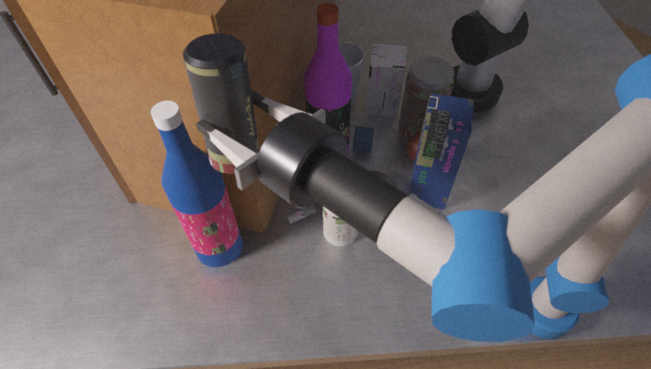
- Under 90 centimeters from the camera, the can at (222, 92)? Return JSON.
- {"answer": true}
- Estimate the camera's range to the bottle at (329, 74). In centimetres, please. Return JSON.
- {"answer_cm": 66.5}
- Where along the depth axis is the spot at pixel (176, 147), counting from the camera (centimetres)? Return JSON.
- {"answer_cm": 51.7}
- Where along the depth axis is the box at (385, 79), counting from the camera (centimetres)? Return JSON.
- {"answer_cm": 83.7}
